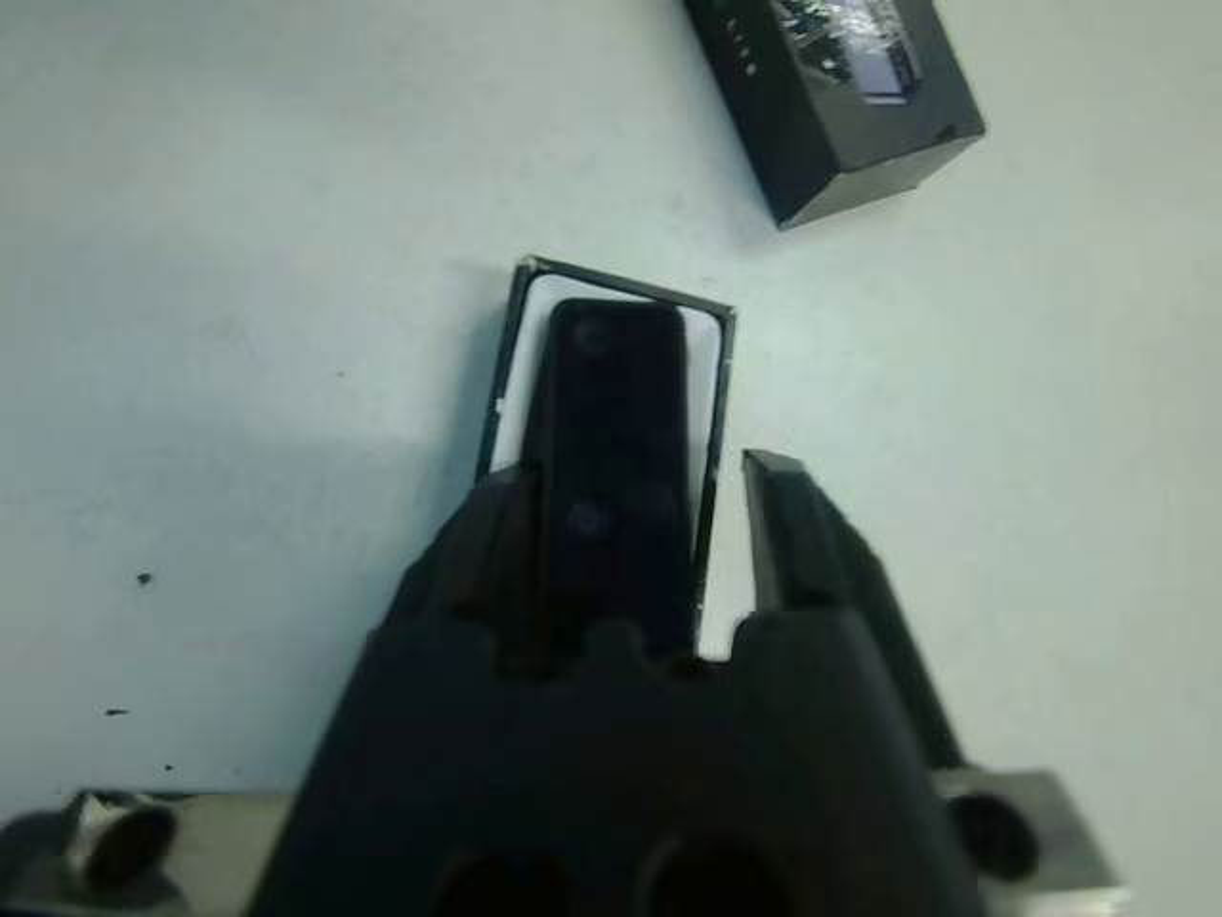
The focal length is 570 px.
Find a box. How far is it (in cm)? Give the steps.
Pixel: (846, 94)
Endpoints: (736, 120), (944, 34)
Apparent span = sqrt((944 - 736)**2 + (120 - 34)**2) = 225 px
Physical span ~ 5.8 cm
Distance from the camera = focal length * physical span / apparent span = 570 * 5.8 / 225 = 14.7 cm
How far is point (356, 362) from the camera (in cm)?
12.5
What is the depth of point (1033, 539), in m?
0.176
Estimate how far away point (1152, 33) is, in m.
0.214
